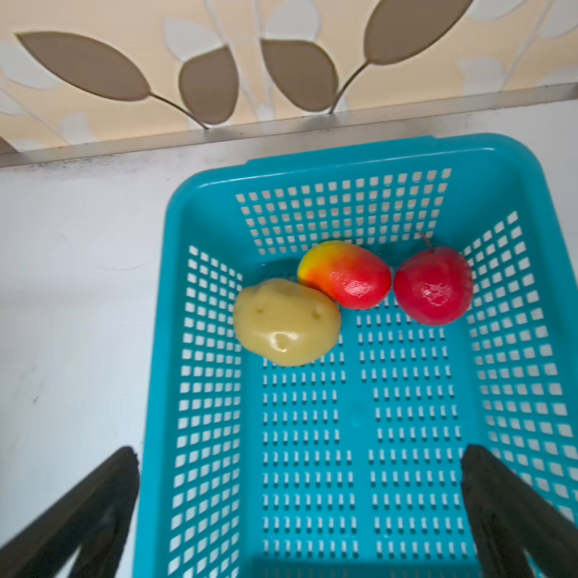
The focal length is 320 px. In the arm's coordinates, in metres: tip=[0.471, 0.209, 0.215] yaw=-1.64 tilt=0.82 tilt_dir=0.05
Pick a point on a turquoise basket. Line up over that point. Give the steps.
Turquoise basket: pixel (300, 476)
Going straight down, the gripper lands at: (327, 425)
Error right in the picture ≈ -0.024 m
Error up in the picture ≈ -0.038 m
Picture right, in the arm's axes = (cos(yaw), sin(yaw)) = (cos(-1.64), sin(-1.64)) = (-0.069, -0.998)
Picture up, in the arm's axes = (-sin(yaw), cos(yaw)) = (0.998, -0.069)
Move = error right × picture right + error up × picture up = -0.024 × (-0.069, -0.998) + (-0.038) × (0.998, -0.069) = (-0.036, 0.027) m
Target = tip + move = (0.471, 0.209) + (-0.036, 0.027) = (0.435, 0.236) m
Length of the move = √((-0.036)² + 0.027²) = 0.045 m
Lined up before the move (within 0.02 m)? 0.045 ≥ 0.02, so no
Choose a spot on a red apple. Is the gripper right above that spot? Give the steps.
Red apple: pixel (431, 283)
Going straight down, the gripper lands at: (327, 425)
Error right in the picture ≈ 0.086 m
Error up in the picture ≈ 0.098 m
Picture right, in the arm's axes = (cos(yaw), sin(yaw)) = (cos(-1.64), sin(-1.64)) = (-0.069, -0.998)
Picture up, in the arm's axes = (-sin(yaw), cos(yaw)) = (0.998, -0.069)
Move = error right × picture right + error up × picture up = 0.086 × (-0.069, -0.998) + 0.098 × (0.998, -0.069) = (0.092, -0.093) m
Target = tip + move = (0.471, 0.209) + (0.092, -0.093) = (0.563, 0.116) m
Length of the move = √(0.092² + (-0.093)²) = 0.131 m
Lined up (within 0.02 m)? 0.131 ≥ 0.02, so no
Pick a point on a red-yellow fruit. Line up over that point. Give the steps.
Red-yellow fruit: pixel (342, 269)
Going straight down, the gripper lands at: (327, 425)
Error right in the picture ≈ 0.019 m
Error up in the picture ≈ 0.117 m
Picture right, in the arm's axes = (cos(yaw), sin(yaw)) = (cos(-1.64), sin(-1.64)) = (-0.069, -0.998)
Picture up, in the arm's axes = (-sin(yaw), cos(yaw)) = (0.998, -0.069)
Move = error right × picture right + error up × picture up = 0.019 × (-0.069, -0.998) + 0.117 × (0.998, -0.069) = (0.115, -0.027) m
Target = tip + move = (0.471, 0.209) + (0.115, -0.027) = (0.586, 0.182) m
Length of the move = √(0.115² + (-0.027)²) = 0.118 m
Lined up before the move (within 0.02 m)? 0.118 ≥ 0.02, so no
